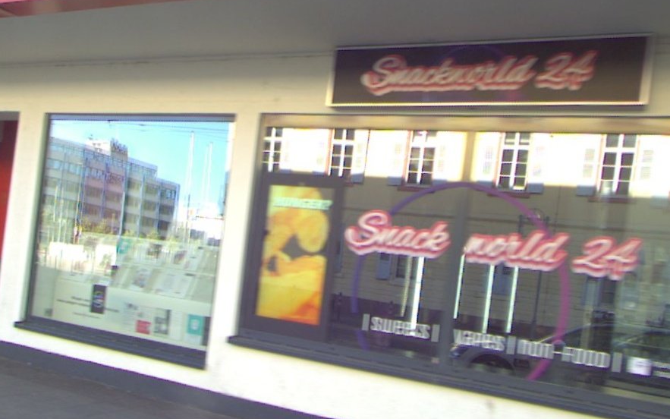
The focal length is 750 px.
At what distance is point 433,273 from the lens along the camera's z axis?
9.23 metres

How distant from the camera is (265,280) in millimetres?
7028

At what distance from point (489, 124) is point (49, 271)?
5.35 metres

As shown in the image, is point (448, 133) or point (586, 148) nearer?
point (586, 148)

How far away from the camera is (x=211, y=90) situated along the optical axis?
743cm

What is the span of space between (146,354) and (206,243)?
6.74 feet

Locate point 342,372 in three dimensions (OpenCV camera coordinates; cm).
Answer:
(6, 137, 647)

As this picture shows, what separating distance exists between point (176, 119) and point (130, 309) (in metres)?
2.11

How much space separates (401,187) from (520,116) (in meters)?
25.1

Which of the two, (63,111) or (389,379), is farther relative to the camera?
(63,111)

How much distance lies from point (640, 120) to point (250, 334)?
143 inches

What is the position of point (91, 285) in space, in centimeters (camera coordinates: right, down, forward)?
(-283, 84, 839)

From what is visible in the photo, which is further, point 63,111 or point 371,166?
point 371,166

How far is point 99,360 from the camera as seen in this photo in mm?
7615

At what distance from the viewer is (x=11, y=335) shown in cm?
821

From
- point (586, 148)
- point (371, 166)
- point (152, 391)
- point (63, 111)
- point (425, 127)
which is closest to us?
point (586, 148)

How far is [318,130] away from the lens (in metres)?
7.27

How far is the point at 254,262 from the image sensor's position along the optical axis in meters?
7.01

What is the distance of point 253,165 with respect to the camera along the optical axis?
280 inches

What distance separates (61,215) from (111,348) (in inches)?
80.0

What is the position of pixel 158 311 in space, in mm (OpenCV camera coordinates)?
(-1929, 1064, 7929)

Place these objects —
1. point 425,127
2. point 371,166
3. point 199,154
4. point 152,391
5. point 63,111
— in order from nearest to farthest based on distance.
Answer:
point 425,127, point 152,391, point 63,111, point 199,154, point 371,166

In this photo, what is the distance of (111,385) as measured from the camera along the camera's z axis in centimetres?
747
